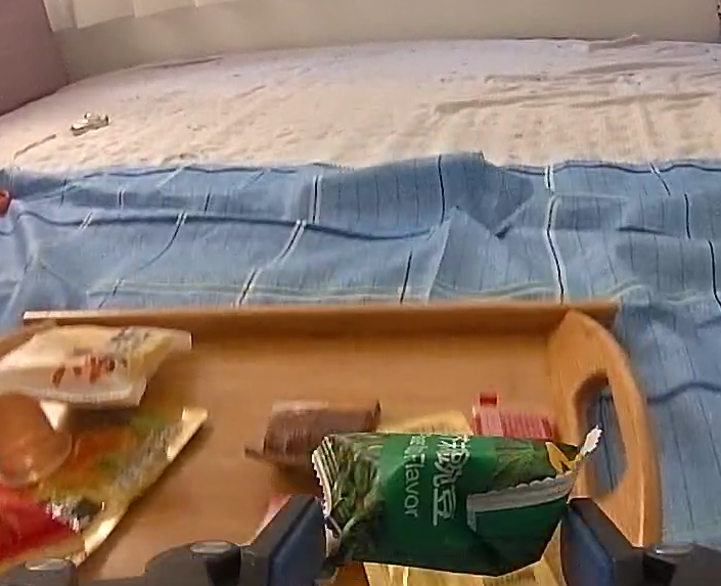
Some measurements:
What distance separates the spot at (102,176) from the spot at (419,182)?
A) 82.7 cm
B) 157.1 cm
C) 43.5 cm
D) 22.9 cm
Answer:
C) 43.5 cm
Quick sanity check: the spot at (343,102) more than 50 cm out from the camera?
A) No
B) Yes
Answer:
B) Yes
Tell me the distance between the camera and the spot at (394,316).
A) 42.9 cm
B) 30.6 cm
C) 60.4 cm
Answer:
A) 42.9 cm
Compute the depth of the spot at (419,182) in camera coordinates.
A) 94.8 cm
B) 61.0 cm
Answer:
B) 61.0 cm
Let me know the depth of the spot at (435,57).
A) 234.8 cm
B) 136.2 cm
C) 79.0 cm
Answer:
B) 136.2 cm
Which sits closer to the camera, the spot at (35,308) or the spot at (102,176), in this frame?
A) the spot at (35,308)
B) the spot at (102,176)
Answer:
A) the spot at (35,308)
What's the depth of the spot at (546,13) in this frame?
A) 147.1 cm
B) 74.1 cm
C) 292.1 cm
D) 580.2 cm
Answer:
A) 147.1 cm
